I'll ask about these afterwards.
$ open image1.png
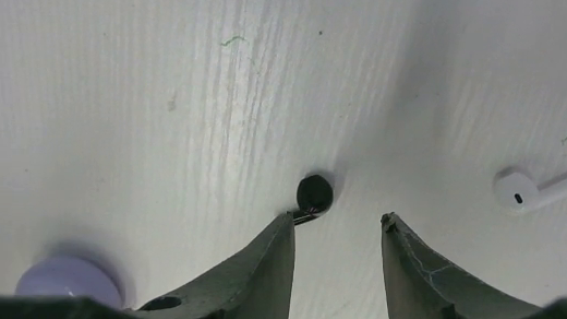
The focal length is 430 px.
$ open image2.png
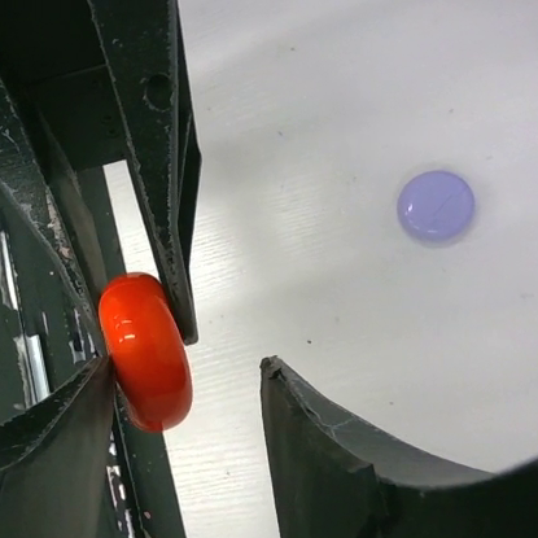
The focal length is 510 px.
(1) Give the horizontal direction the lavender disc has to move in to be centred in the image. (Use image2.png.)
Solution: left
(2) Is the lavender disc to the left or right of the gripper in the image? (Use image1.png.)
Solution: left
